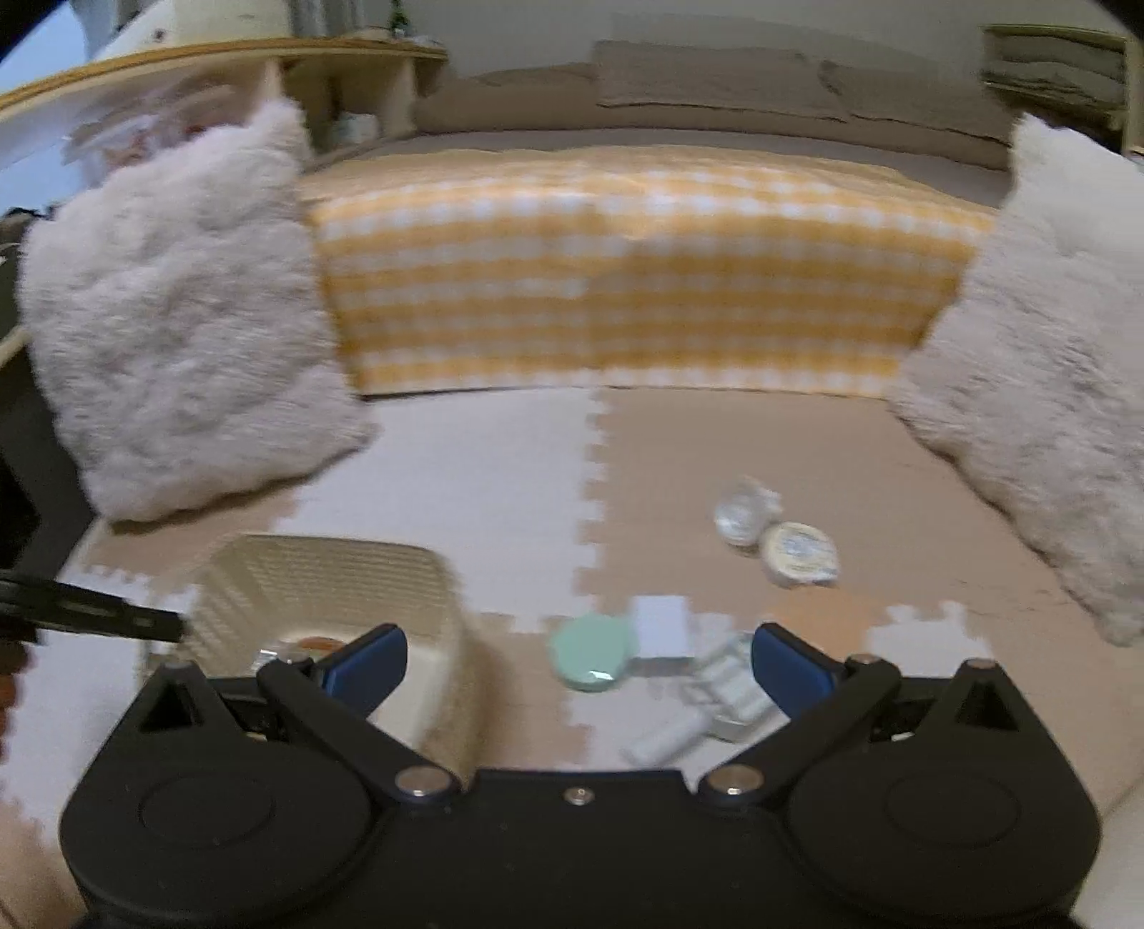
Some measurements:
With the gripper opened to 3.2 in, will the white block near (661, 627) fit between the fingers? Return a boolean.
true
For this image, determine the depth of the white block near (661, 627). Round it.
~12 in
